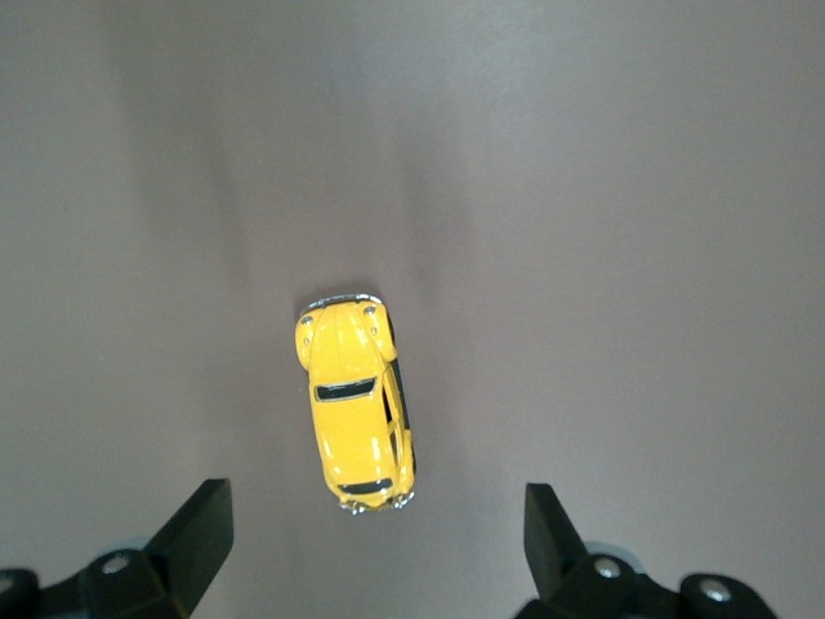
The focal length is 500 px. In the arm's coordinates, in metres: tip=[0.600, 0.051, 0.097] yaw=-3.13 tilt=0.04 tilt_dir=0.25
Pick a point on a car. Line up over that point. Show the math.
Car: at (357, 401)
Spot straight below the gripper: (397, 415)
Error right in the picture ≈ -0.017 m
Error up in the picture ≈ 0.010 m
Picture right, in the arm's axes = (cos(yaw), sin(yaw)) = (cos(-3.13), sin(-3.13)) = (-1.000, -0.012)
Picture up, in the arm's axes = (-sin(yaw), cos(yaw)) = (0.012, -1.000)
Move = error right * picture right + error up * picture up = -0.017 * (-1.000, -0.012) + 0.010 * (0.012, -1.000) = (0.017, -0.010) m
Target = tip + move = (0.600, 0.051) + (0.017, -0.010) = (0.617, 0.041) m
Distance to move = sqrt(0.017^2 + (-0.010)^2) = 0.01972 m
Lined up before the move (within 0.02 m)? 0.01972 < 0.02, so yes
